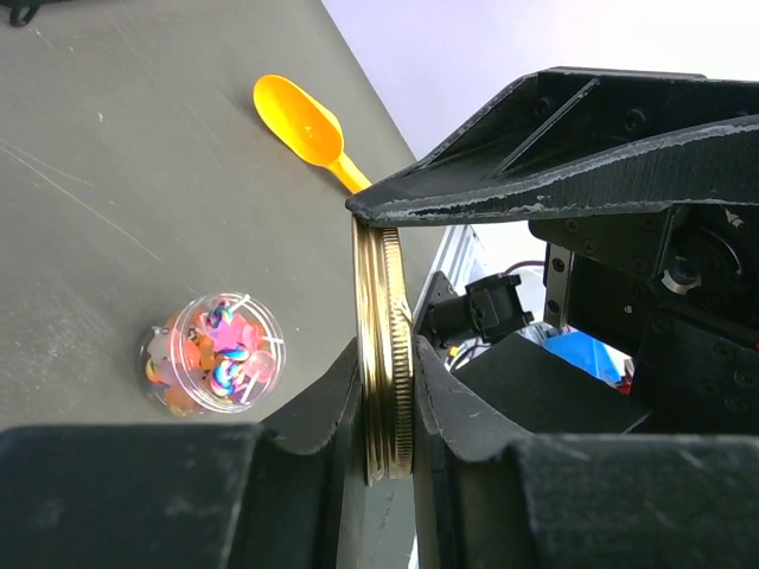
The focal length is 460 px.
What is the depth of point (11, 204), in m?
0.285
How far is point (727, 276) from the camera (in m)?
0.144
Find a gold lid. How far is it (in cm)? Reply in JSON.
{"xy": [383, 314], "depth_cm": 10.5}
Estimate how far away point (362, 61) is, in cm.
74.9
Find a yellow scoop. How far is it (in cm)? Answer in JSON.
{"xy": [297, 117], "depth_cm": 50.8}
